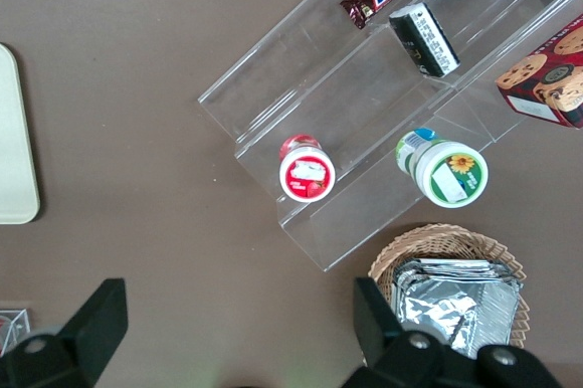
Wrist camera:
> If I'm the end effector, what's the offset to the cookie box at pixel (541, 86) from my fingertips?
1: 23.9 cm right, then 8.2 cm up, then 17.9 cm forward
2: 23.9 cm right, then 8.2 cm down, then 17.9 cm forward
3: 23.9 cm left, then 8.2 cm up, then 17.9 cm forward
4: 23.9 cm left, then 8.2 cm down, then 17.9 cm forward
1
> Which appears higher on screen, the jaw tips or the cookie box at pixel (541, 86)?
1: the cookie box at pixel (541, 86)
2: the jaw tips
1
